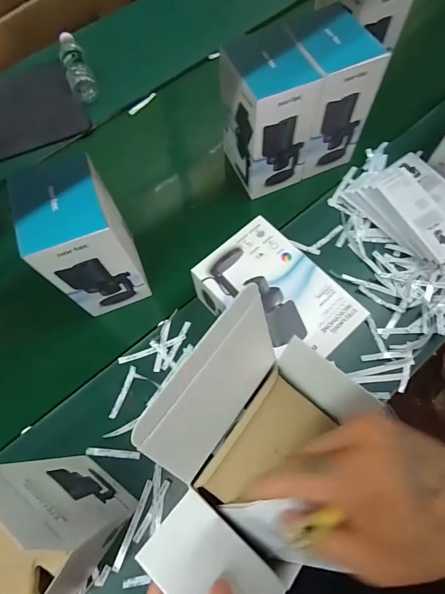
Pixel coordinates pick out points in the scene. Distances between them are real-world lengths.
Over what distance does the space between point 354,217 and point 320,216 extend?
0.207 ft

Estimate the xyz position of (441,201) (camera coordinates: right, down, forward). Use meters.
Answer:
(0.414, -0.181, 0.657)

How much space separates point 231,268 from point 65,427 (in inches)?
15.13

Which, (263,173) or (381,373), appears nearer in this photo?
(381,373)

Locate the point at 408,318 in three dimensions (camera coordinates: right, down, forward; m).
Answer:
(0.333, 0.038, 0.622)

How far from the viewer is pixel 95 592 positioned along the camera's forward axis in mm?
486

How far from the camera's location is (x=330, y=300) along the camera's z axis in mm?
511

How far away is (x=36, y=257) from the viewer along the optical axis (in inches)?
17.56

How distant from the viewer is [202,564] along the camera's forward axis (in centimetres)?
27.2

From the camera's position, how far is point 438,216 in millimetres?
640

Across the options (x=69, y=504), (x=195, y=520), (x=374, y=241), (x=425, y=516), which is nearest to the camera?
(x=425, y=516)

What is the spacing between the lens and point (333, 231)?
0.69 meters

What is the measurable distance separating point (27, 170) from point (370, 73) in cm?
70.9

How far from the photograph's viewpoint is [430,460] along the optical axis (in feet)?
0.61

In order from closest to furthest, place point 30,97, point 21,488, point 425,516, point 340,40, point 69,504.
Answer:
point 425,516
point 21,488
point 69,504
point 340,40
point 30,97

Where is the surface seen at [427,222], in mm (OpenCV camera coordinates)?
(374, -135, 634)

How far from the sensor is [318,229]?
687mm

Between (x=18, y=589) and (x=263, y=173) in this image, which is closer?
(x=18, y=589)

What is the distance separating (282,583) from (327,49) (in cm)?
68.8

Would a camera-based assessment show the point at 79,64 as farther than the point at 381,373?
Yes

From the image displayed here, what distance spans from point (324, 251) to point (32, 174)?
2.160ft

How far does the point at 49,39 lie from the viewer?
1019mm

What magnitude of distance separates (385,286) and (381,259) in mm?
54
